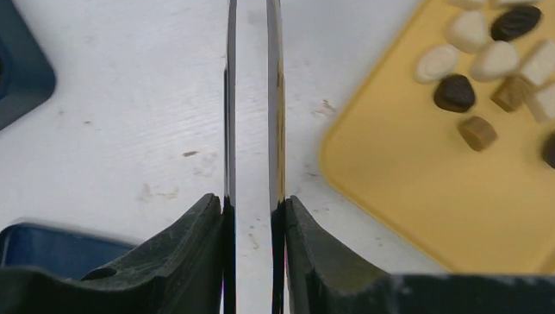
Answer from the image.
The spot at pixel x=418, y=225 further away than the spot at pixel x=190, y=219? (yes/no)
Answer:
Yes
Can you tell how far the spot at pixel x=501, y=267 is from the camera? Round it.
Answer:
32 cm
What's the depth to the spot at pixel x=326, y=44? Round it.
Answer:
32 cm
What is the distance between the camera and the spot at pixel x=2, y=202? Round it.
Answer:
34 cm
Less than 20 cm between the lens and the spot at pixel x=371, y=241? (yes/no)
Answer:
No
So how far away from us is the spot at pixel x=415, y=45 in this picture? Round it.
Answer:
31 cm
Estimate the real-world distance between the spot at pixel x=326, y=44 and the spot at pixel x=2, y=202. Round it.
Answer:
33 cm
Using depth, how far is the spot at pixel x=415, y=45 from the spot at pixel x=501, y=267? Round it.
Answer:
20 cm
